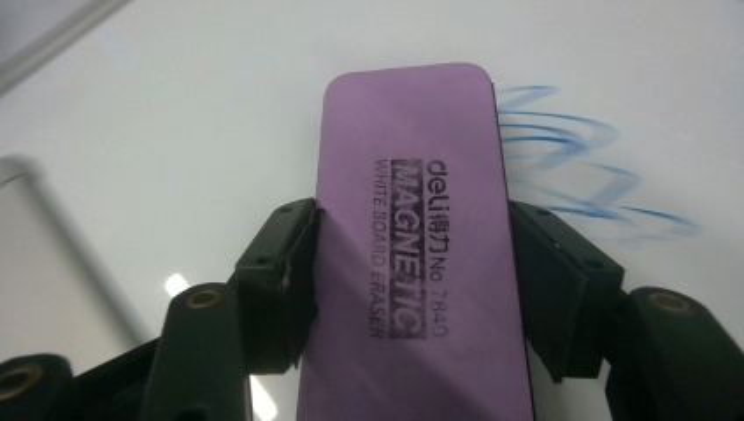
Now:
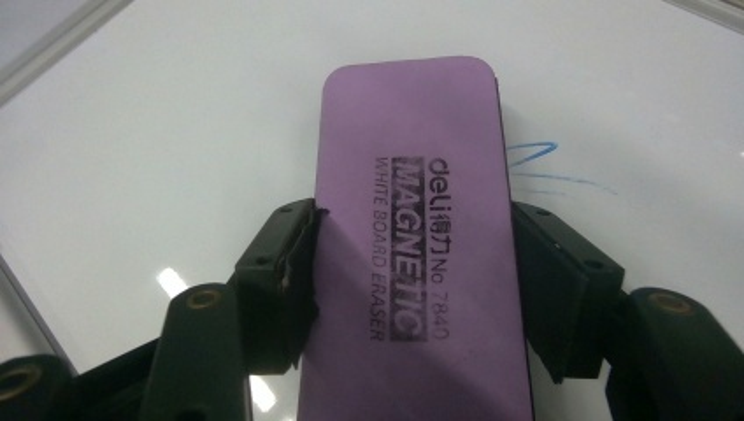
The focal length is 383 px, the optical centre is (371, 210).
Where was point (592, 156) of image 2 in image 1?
[571, 96]
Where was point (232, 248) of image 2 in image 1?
[246, 178]
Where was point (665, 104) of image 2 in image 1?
[638, 52]
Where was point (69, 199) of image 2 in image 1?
[100, 141]
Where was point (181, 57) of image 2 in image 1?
[204, 21]
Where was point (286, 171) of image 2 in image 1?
[297, 113]
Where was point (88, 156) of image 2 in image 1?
[119, 106]
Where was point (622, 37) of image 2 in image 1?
out of view
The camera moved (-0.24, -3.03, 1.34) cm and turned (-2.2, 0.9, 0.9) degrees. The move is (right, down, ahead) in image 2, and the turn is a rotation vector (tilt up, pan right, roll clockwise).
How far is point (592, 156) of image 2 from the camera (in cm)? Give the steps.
Match in image 1: (571, 96)
Lens distortion: small
Without the rotation = (571, 96) rotated by (2.2, -0.9, -0.9) degrees = (564, 78)
Disparity in y = 78 - 156 = -78 px
Pixels from centre = 78 - 210 = -132 px
Depth = (focal length * move down - pixels from centre * move ahead) / disparity = (383 * (-3.03) - (-132) * 1.34) / (-78) = (-1160.49 - (-176.88)) / (-78) = -983.61 / (-78) = 12.6 cm
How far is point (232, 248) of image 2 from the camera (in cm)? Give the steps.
Match in image 1: (246, 178)
Lens distortion: small
Without the rotation = (246, 178) rotated by (2.2, -0.9, -0.9) degrees = (238, 165)
Disparity in y = 165 - 248 = -83 px
Pixels from centre = 165 - 210 = -45 px
Depth = (focal length * move down - pixels from centre * move ahead) / disparity = (383 * (-3.03) - (-45) * 1.34) / (-83) = (-1160.49 - (-60.3)) / (-83) = -1100.19 / (-83) = 13.3 cm
